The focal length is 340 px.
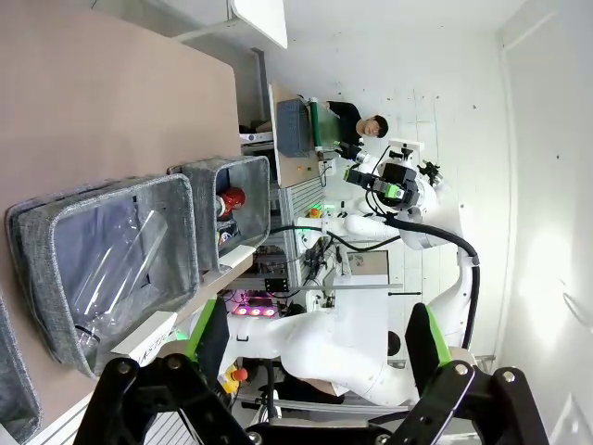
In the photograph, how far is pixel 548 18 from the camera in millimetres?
1566

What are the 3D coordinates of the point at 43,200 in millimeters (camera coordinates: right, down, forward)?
(-338, -36, 358)

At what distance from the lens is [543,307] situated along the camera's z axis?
2.180 m

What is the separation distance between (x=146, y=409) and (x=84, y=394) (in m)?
0.446

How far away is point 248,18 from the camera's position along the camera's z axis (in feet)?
3.329

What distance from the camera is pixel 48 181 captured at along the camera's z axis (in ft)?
1.205

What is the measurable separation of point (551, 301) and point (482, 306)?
1.072m

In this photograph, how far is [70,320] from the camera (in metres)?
0.304

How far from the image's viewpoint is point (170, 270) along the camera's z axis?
1.884 feet

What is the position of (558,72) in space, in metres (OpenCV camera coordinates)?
(1.874, -1.106, 1.686)

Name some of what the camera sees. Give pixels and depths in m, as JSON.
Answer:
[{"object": "red can", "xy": [230, 199], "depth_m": 0.767}]

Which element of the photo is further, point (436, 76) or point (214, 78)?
point (436, 76)

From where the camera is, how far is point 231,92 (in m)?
0.895

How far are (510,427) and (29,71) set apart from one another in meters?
0.552

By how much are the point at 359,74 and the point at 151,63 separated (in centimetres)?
281.0

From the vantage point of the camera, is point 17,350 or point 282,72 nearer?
point 17,350

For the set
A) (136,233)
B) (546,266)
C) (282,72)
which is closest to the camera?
(136,233)

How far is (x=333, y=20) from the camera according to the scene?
2682mm
